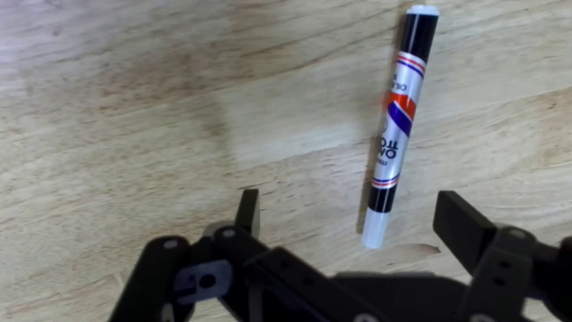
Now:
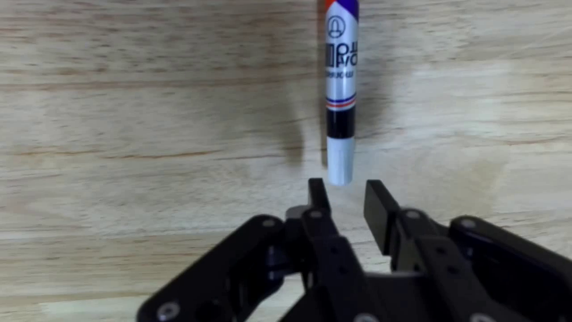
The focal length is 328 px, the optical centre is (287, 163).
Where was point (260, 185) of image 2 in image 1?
out of view
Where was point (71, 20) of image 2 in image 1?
out of view
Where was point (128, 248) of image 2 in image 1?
out of view
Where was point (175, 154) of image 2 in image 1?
out of view
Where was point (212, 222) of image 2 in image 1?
out of view
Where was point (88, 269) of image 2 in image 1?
out of view
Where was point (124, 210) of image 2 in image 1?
out of view
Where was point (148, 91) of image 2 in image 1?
out of view
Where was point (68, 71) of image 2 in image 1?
out of view
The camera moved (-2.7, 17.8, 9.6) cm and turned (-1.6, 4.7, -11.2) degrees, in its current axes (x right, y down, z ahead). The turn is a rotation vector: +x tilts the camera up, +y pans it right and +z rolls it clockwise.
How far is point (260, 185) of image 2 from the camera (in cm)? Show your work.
Match in image 1: out of view, so can't triangulate
Depth by eye ~ 19.9 cm
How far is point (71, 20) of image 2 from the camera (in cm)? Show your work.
Match in image 1: out of view, so can't triangulate
Depth by eye ~ 15.3 cm
